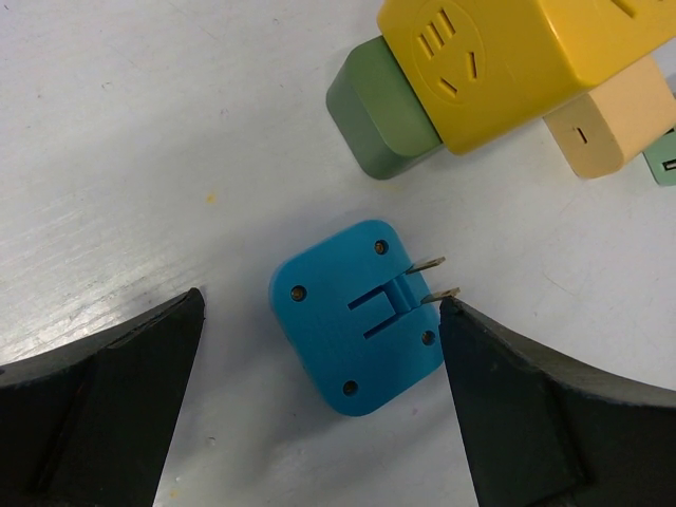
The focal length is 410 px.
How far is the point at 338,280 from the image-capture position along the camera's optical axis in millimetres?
153

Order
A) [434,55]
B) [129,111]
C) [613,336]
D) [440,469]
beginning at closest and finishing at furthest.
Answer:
[434,55]
[129,111]
[440,469]
[613,336]

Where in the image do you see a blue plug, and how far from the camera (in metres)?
[359,330], 0.152 metres

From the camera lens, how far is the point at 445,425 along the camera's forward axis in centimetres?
17.6

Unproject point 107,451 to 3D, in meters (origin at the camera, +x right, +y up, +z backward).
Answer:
(-0.050, -0.043, -0.089)

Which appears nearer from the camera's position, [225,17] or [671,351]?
[225,17]

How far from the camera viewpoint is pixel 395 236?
16.0cm

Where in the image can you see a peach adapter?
(607, 127)

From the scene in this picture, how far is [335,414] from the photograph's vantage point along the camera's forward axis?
165mm

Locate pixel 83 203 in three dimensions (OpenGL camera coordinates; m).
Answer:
(-0.090, 0.019, -0.147)

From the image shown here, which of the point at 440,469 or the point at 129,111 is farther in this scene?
the point at 440,469

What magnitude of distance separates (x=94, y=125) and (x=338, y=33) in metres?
0.104

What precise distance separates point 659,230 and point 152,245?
0.243 meters

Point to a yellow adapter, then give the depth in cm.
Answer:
(507,63), 10.7 cm

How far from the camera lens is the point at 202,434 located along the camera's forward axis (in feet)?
0.498

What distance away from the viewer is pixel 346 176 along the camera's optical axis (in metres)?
0.172

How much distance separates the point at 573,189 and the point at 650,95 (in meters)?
0.048

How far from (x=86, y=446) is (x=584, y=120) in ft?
0.695

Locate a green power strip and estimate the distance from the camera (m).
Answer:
[380,106], 0.146 m

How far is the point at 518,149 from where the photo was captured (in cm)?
19.3

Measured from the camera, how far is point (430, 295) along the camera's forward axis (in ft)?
0.553
